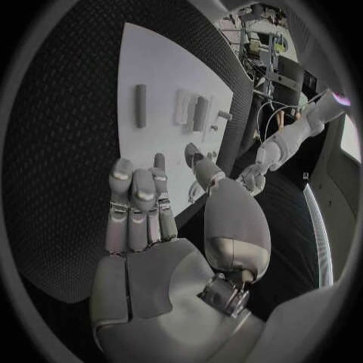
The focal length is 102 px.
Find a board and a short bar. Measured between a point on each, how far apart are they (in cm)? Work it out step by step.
Board: at (159, 75), depth ≈ 13.1 cm
Short bar: at (141, 106), depth ≈ 12.6 cm
Offset across the image ≈ 5.6 cm
Depth offset = 13.1 − 12.6 = 0.5 cm
Total distance = √(offset across the image² + depth offset²) = √(5.6² + 0.5²) = 5.6 cm
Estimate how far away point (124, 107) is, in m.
0.12
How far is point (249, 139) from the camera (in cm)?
122.0
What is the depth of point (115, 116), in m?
0.12
